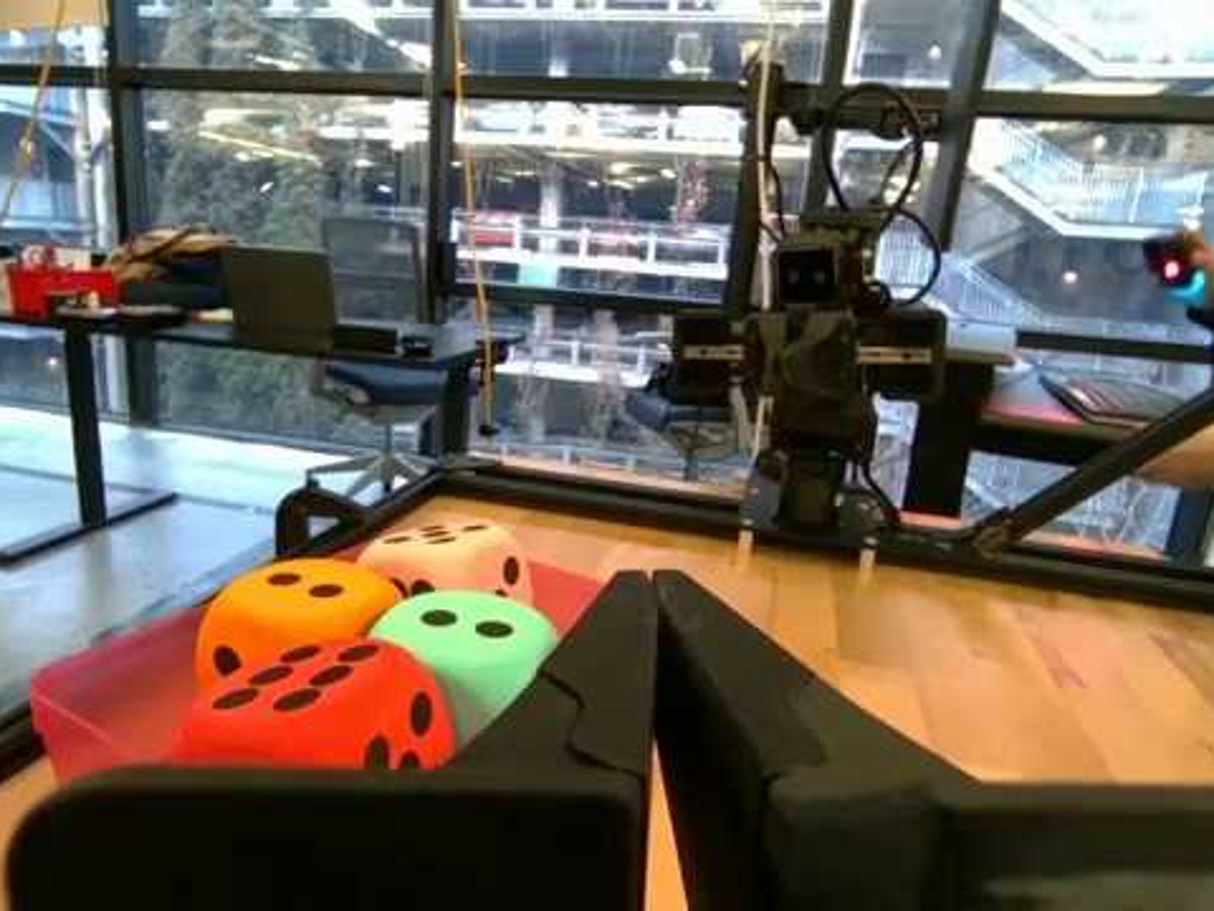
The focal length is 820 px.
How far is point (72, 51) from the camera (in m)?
2.974
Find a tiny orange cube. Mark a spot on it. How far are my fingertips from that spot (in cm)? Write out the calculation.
Where the fingertips would meet: at (639, 608), depth ≈ 11.0 cm
Tiny orange cube: at (299, 603), depth ≈ 34.6 cm
Ahead = object depth − fingertip depth = 34.6 − 11.0 = 23.6 cm
Right of the fingertips ≈ -12.2 cm
Down from the fingertips ≈ 3.9 cm
Straight-line distance = √(ahead² + right² + down²) = √(23.6² + (-12.2)² + 3.9²) = 26.9 cm
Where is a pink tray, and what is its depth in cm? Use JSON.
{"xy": [110, 697], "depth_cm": 35.1}
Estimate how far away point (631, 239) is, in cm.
260.4
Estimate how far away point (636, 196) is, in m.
2.568
